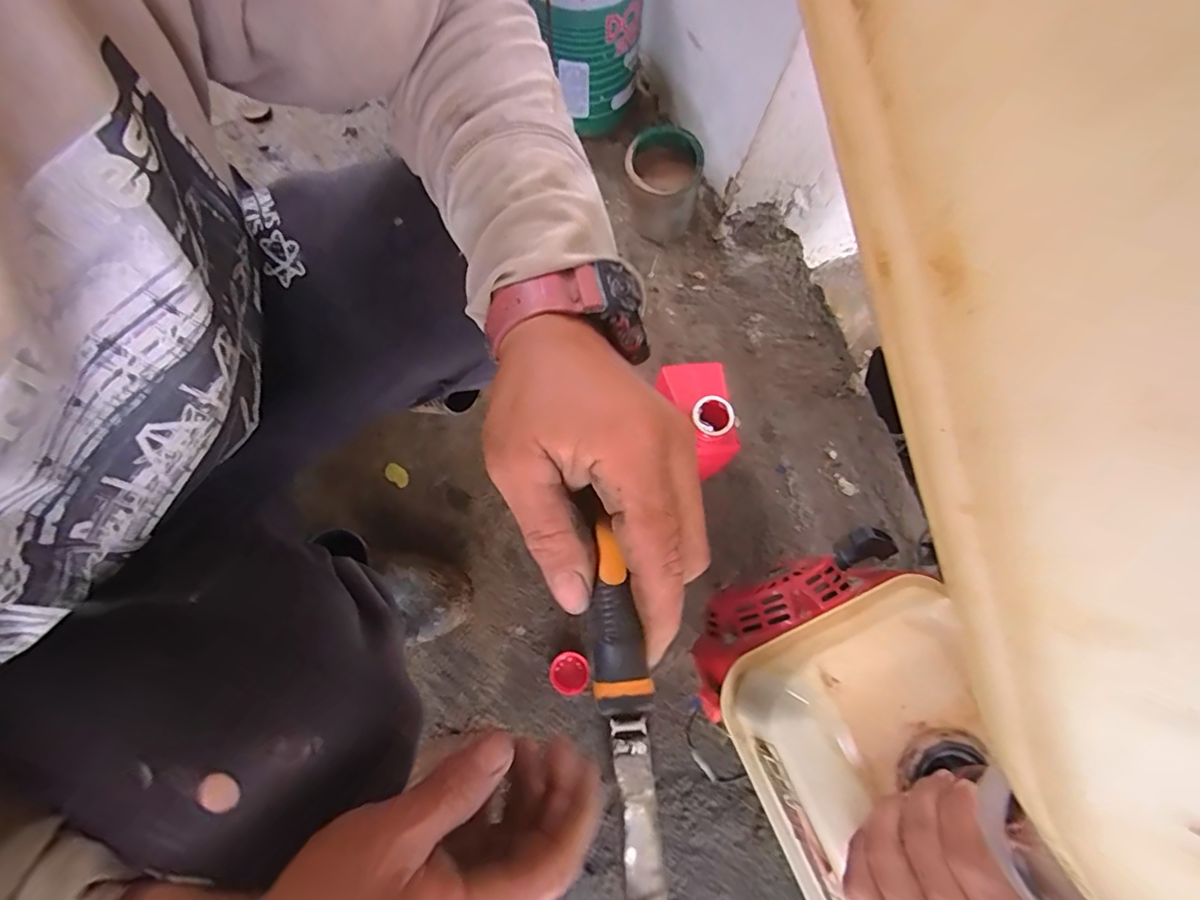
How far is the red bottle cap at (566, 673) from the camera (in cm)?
63.4
